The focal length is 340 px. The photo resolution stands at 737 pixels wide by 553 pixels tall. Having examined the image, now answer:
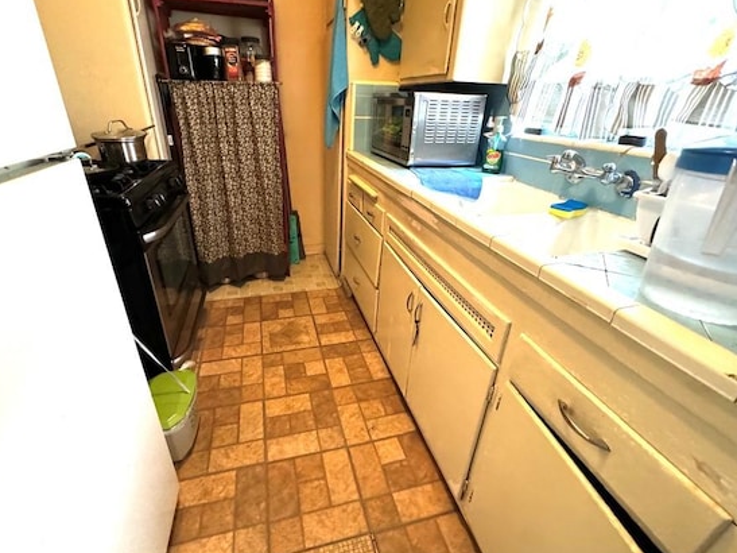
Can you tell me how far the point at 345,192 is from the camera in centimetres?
206

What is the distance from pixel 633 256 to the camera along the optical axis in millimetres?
745

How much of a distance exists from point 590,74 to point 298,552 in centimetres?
176

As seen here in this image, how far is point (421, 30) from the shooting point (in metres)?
1.50

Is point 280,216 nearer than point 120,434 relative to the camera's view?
No

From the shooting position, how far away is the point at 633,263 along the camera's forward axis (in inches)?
28.0

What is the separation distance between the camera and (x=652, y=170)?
2.98 feet

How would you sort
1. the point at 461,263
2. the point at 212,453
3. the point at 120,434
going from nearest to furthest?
the point at 120,434, the point at 461,263, the point at 212,453

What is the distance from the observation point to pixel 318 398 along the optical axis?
155 centimetres

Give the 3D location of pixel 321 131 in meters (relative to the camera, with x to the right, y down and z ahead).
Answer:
(-0.36, -1.08, 2.45)

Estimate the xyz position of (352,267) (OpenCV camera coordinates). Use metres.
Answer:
(-0.11, -0.06, 2.08)

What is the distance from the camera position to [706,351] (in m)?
0.45

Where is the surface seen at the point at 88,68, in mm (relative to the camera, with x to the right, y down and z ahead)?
(-1248, -925, 1386)

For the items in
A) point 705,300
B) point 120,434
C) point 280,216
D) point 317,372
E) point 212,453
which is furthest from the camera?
point 280,216

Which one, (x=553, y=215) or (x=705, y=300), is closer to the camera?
(x=705, y=300)

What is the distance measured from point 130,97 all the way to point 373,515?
2000mm

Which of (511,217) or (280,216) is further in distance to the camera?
(280,216)

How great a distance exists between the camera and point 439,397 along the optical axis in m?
1.13

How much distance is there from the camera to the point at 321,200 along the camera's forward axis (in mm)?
2689

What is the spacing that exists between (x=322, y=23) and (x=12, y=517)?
2641 mm

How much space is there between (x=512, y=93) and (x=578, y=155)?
46 centimetres

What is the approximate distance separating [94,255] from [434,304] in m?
0.90

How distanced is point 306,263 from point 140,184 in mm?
1602
